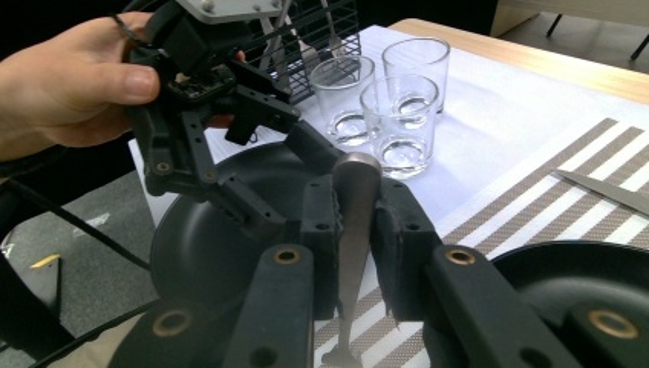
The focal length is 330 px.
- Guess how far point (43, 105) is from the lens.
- Around 0.185 metres
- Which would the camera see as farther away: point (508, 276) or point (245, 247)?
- Point (245, 247)
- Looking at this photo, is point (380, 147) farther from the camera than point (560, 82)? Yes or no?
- No
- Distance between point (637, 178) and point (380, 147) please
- Around 0.225 metres
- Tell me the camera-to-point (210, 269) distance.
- Around 0.295 metres
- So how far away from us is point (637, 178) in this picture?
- Around 0.290 metres
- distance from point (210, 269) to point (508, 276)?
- Around 0.240 metres
